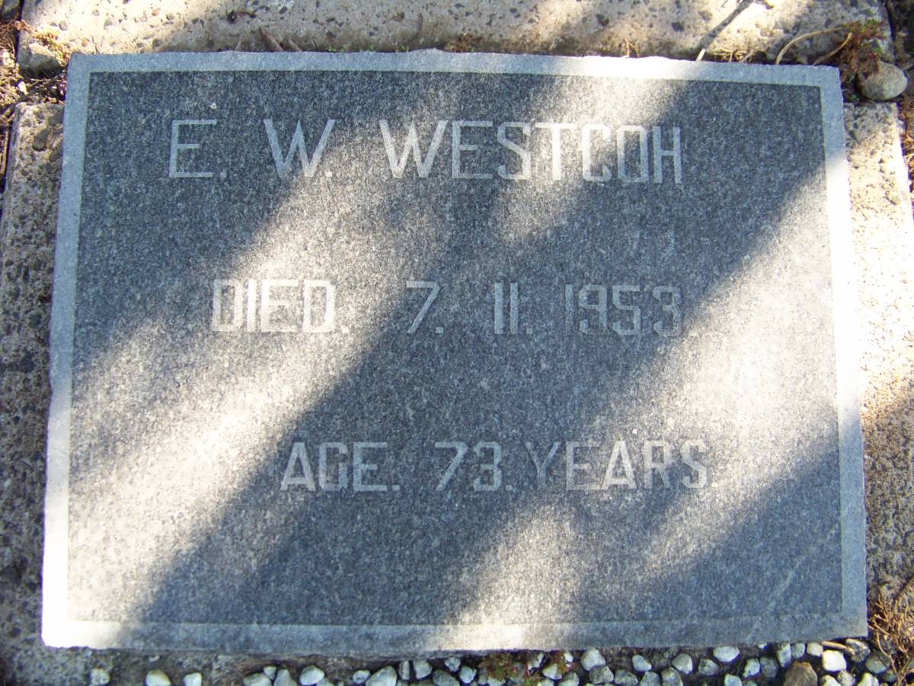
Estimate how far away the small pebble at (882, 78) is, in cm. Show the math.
Endpoints: (858, 82), (907, 82)
Physical span: about 4.1 cm
Span in pixels = 907 - 858 = 49 px
Focal length: about 950 px
Distance = focal length * physical span / span in pixels = 950 * 4.1 / 49 = 79.5 cm
